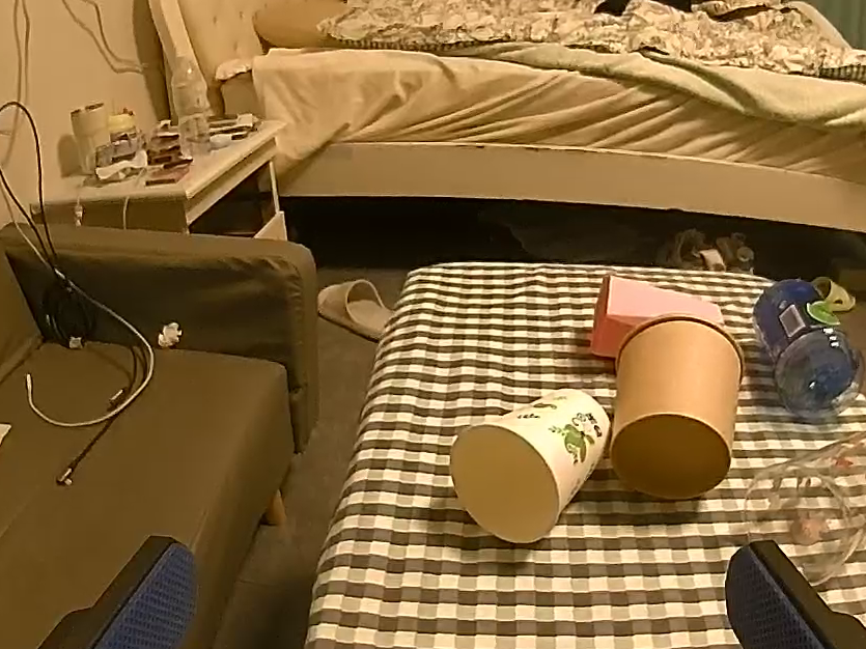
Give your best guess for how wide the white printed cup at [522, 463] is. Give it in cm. 6.2 centimeters wide.
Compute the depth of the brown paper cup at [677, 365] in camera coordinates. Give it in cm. Roughly 36.2 centimeters.
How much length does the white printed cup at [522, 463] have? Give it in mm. About 93 millimeters.
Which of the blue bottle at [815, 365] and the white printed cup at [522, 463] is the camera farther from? The farther one is the blue bottle.
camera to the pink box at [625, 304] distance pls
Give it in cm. 45.7 centimeters from the camera.
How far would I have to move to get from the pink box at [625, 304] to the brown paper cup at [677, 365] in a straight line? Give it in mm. About 105 millimeters apart.
